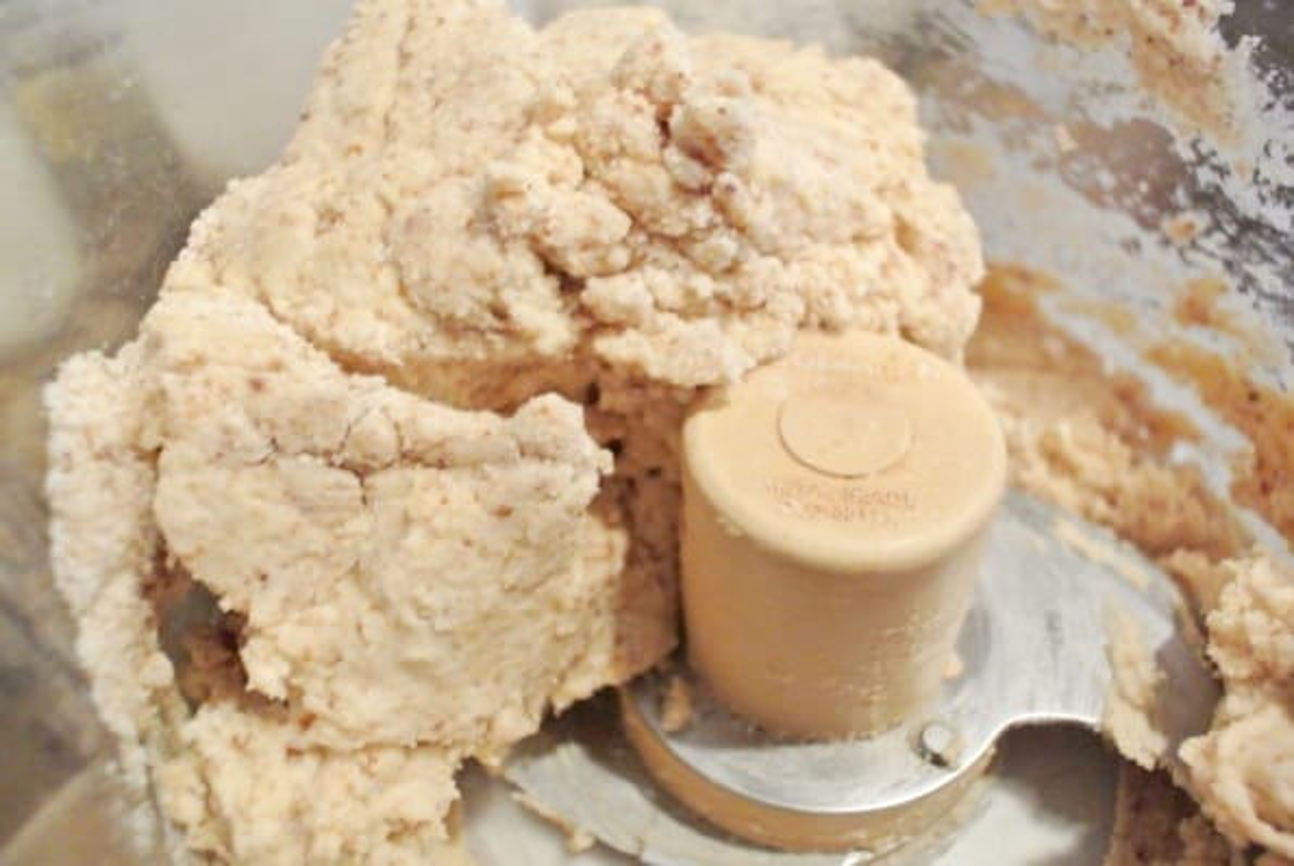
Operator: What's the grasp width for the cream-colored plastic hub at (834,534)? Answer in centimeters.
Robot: 4.5 cm
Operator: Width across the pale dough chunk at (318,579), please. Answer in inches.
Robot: 3.1 in
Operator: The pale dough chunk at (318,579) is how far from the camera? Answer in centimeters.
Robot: 27.7 cm
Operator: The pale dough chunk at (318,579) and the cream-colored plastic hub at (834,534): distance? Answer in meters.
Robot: 0.074 m
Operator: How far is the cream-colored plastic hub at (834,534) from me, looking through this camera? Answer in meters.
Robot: 0.274 m
